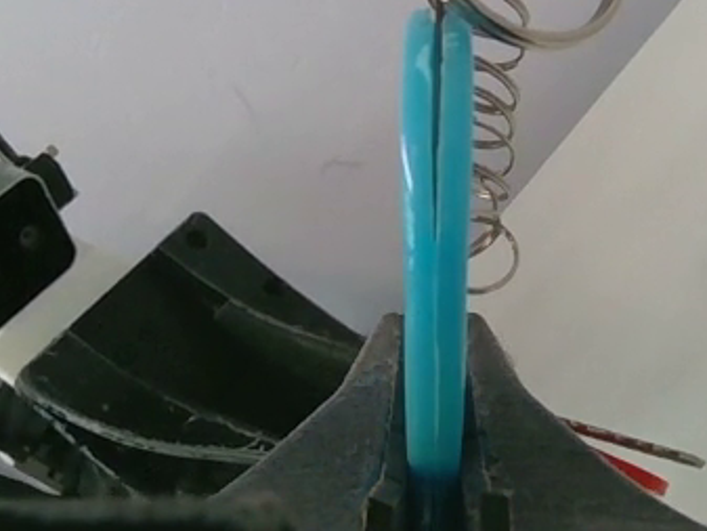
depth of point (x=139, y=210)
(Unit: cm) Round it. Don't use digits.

seventy-eight centimetres

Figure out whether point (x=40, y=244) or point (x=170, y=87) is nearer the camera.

point (x=40, y=244)

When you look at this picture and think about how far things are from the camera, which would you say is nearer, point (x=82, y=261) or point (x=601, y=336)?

point (x=82, y=261)

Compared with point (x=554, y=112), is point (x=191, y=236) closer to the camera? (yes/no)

yes

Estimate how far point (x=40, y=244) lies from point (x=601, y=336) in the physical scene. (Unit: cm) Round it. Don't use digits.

thirty-five centimetres

